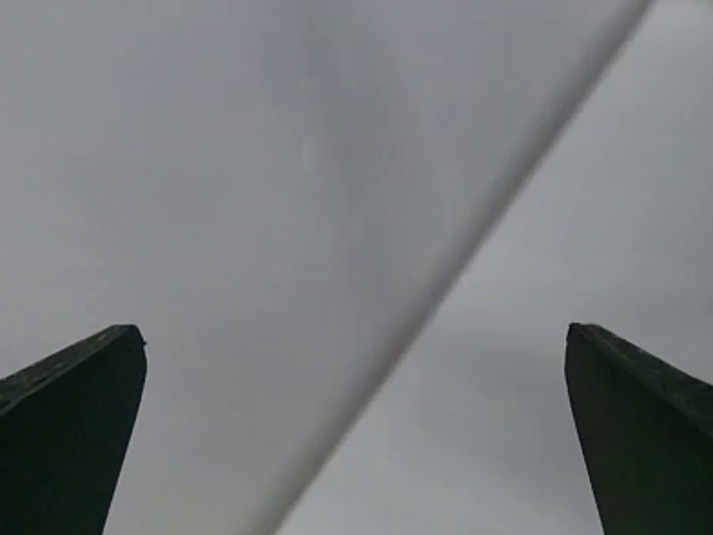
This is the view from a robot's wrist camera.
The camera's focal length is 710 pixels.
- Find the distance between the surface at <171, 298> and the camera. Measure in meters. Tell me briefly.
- The z-distance from the camera to the surface at <171, 298> is 0.315 metres.
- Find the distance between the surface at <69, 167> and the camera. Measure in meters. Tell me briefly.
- The z-distance from the camera to the surface at <69, 167> is 0.262 metres.
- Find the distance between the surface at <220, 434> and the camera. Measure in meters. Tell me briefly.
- The z-distance from the camera to the surface at <220, 434> is 0.362 metres.
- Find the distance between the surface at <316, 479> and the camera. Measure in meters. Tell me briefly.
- The z-distance from the camera to the surface at <316, 479> is 0.418 metres.
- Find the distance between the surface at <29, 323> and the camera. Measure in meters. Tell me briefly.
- The z-distance from the camera to the surface at <29, 323> is 0.268 metres.
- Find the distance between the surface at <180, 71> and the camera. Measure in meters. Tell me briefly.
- The z-distance from the camera to the surface at <180, 71> is 0.285 metres.
